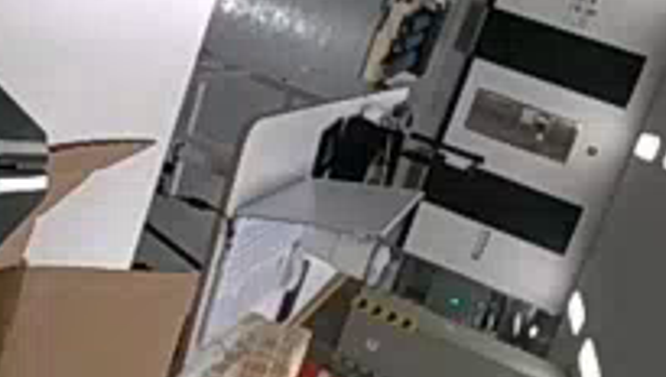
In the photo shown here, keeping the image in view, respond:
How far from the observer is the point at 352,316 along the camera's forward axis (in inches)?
333.36

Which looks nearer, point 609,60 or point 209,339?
point 209,339

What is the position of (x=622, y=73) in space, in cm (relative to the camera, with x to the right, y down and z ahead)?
(404.8, -162.3, 980.8)

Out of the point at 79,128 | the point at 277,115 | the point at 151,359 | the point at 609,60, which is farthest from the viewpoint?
the point at 609,60

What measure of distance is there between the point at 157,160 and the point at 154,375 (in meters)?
0.28

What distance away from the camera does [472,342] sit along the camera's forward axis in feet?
27.14

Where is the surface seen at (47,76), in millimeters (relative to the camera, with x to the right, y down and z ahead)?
(-162, -64, 395)

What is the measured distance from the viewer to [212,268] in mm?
1099

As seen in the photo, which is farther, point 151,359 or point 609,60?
point 609,60

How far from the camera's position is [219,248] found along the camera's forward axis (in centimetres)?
109.1

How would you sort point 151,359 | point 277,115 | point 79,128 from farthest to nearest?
point 277,115, point 79,128, point 151,359

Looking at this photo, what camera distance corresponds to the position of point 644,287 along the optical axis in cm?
669.8

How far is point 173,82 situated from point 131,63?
61 mm

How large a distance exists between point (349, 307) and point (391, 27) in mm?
4419

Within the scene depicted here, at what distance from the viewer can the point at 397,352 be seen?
833.7 centimetres

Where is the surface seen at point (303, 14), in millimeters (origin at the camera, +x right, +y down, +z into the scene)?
(-139, -820, 3285)

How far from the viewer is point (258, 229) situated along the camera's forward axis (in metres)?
1.19

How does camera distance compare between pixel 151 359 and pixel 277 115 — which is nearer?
pixel 151 359

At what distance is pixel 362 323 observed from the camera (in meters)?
8.44

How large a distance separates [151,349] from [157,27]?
262 mm

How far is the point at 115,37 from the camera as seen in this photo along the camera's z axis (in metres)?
0.44

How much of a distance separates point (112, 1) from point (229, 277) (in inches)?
29.78

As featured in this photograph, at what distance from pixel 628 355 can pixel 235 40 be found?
510.4 centimetres
